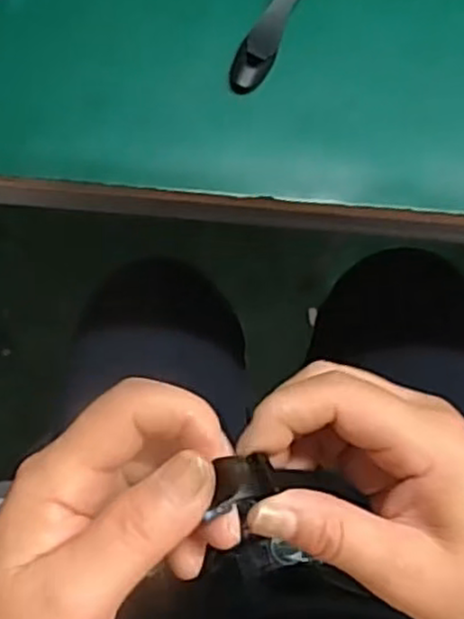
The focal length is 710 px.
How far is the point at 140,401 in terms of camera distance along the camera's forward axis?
21.2 centimetres

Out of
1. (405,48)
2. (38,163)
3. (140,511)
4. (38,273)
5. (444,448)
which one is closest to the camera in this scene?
(140,511)

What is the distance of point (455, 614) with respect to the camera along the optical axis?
0.232m

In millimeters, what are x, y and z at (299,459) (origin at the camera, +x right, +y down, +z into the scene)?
(25, 55, 263)

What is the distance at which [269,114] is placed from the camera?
34.3 centimetres

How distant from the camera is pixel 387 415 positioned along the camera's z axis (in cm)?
23.2

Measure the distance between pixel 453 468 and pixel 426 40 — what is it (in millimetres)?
235

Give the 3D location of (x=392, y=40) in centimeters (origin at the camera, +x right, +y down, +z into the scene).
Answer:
(8.1, -13.7, 36.5)

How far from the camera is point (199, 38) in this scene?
351 mm

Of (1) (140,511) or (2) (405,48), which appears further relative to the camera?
(2) (405,48)

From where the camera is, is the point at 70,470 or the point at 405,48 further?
the point at 405,48

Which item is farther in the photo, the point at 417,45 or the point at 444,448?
the point at 417,45

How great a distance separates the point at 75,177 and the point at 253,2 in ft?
0.419

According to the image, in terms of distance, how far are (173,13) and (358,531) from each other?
261 mm

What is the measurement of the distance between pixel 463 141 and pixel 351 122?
55mm

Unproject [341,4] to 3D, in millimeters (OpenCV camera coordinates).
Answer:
(56, -156, 366)

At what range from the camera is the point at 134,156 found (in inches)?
13.11

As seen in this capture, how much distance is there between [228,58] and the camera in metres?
0.348

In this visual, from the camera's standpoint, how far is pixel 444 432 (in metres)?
0.231

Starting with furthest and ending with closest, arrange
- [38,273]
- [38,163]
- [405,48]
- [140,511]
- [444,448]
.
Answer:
[38,273]
[405,48]
[38,163]
[444,448]
[140,511]

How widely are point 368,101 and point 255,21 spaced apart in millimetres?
69

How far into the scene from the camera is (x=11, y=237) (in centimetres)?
103.5

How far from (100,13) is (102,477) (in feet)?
0.790
